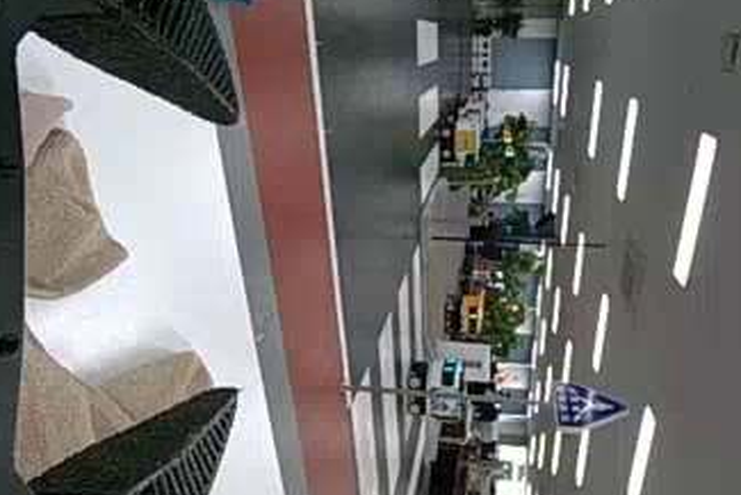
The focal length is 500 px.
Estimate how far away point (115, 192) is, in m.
0.38
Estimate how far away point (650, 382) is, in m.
4.96
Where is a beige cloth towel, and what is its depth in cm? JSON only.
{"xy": [60, 249], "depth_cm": 29.7}
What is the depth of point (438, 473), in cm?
919.7
